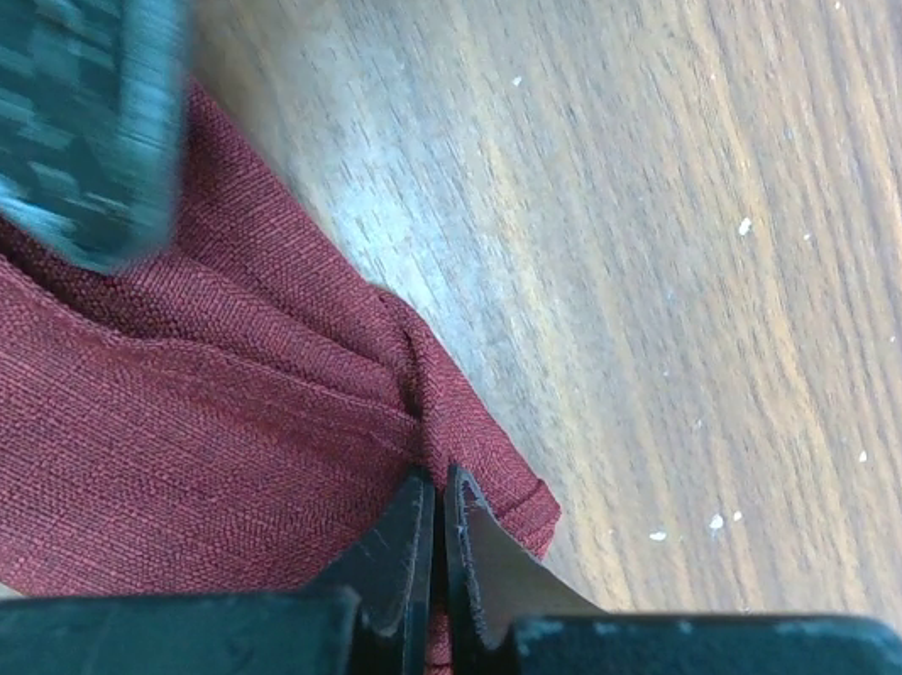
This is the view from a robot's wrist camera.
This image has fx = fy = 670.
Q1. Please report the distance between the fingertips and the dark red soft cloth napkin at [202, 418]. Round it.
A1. Estimated at 5 centimeters.

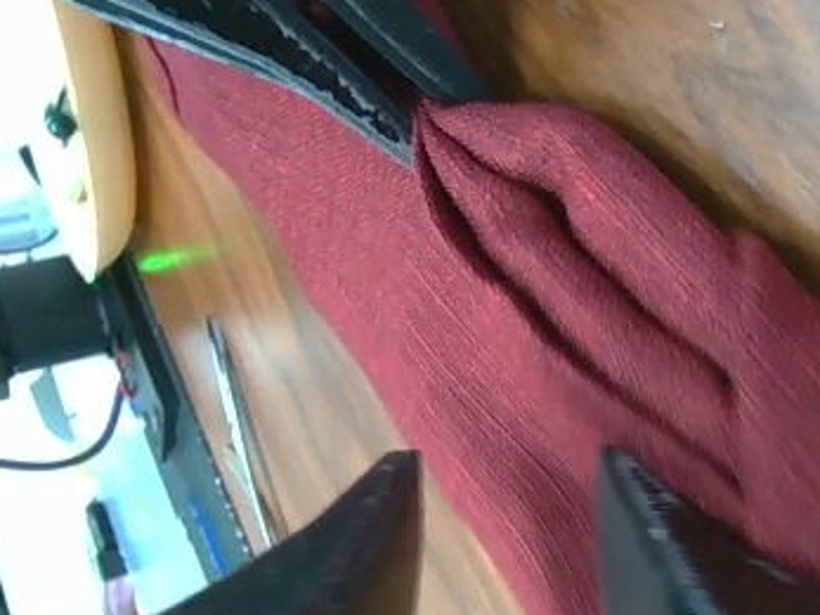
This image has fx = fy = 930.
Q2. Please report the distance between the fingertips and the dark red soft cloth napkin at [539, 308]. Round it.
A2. Estimated at 3 centimeters.

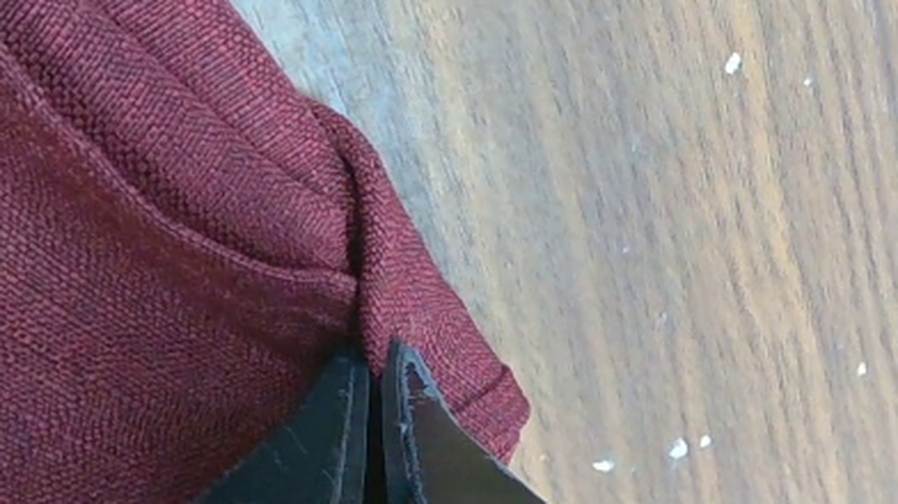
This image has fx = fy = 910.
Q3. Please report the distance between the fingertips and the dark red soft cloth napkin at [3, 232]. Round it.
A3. Estimated at 6 centimeters.

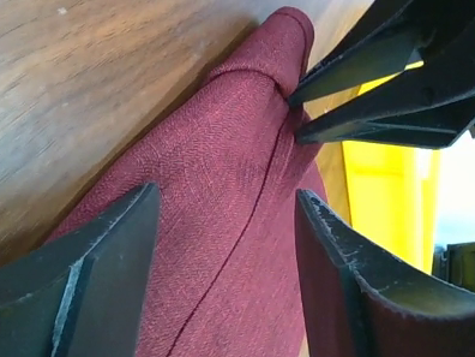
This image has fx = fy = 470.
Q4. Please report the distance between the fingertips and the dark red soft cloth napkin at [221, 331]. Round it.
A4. Estimated at 7 centimeters.

